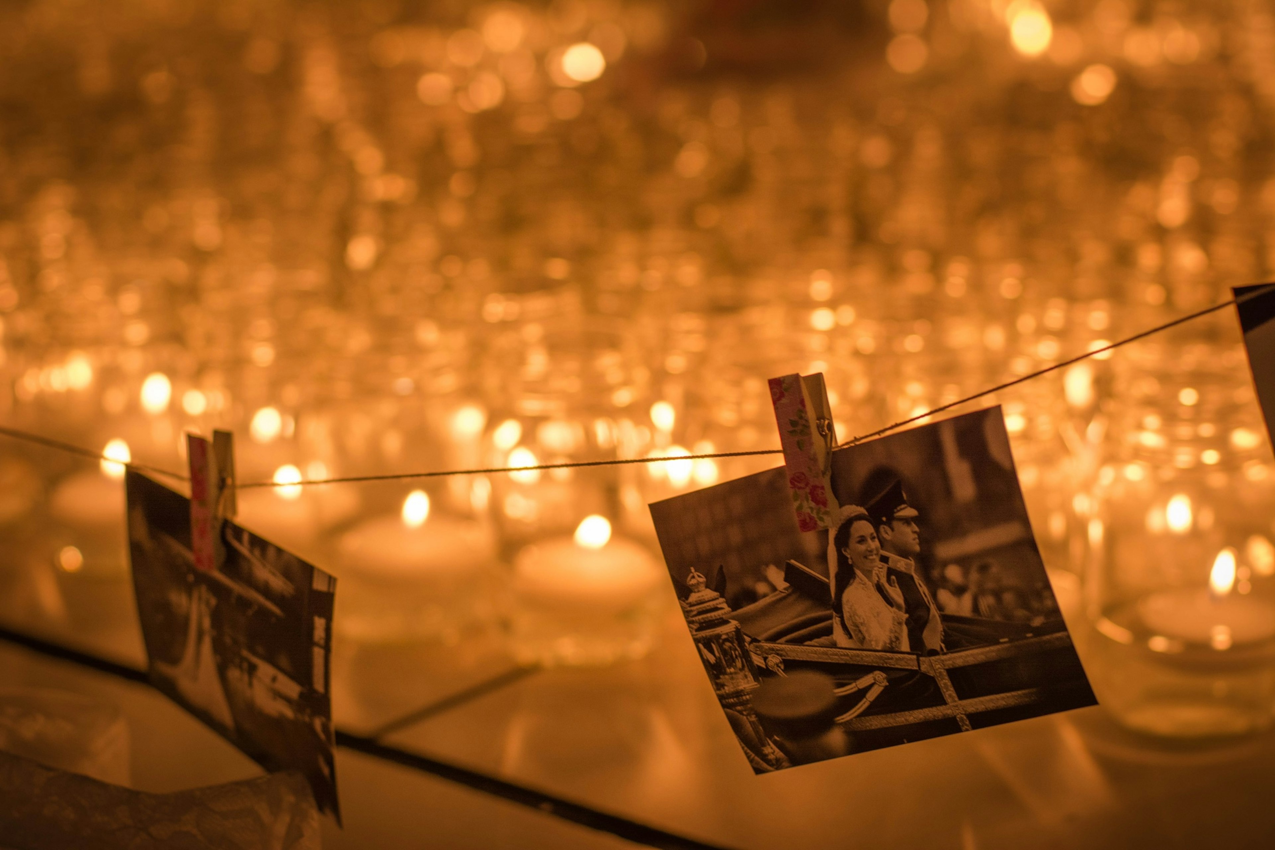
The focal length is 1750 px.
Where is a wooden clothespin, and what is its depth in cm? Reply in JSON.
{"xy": [807, 446], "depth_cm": 44.0}
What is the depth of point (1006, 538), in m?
0.43
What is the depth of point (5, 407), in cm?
77.7
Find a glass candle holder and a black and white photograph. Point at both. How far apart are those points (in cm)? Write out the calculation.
Glass candle holder: at (413, 574), depth ≈ 62.5 cm
Black and white photograph: at (872, 598), depth ≈ 44.5 cm
Gap in the image plane ≈ 14.0 cm
Depth gap = 62.5 − 44.5 = 18.0 cm
Total distance = √(gap in the image plane² + depth gap²) = √(14.0² + 18.0²) = 22.8 cm
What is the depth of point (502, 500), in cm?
62.5
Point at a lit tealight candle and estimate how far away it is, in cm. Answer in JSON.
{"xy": [416, 544], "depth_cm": 64.1}
